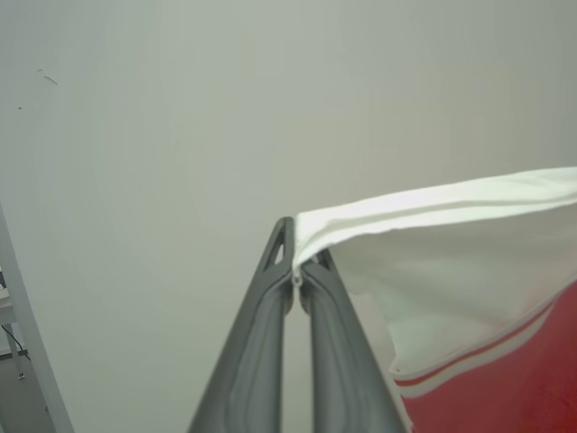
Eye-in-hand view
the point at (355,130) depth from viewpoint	16.2 in
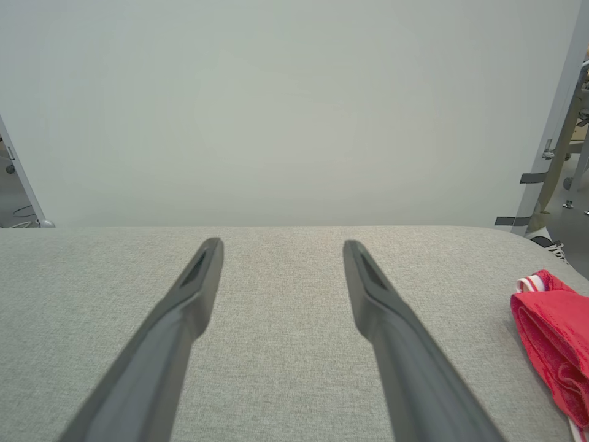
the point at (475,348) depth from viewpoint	10.5 in
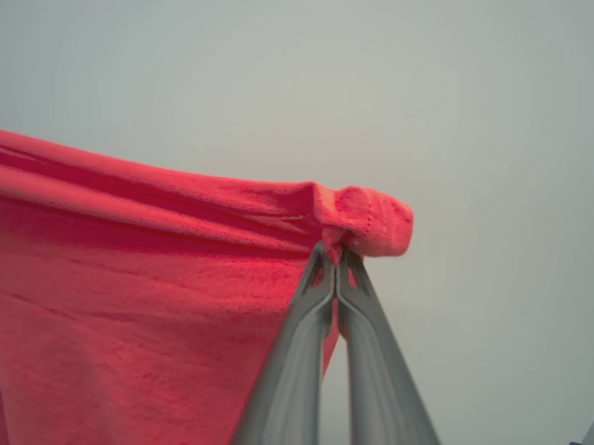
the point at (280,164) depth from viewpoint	14.8 in
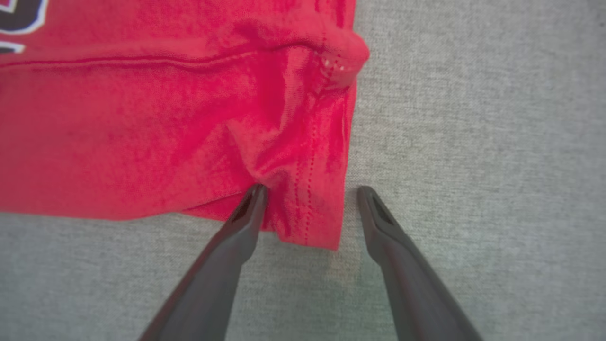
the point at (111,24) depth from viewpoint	3.8 in
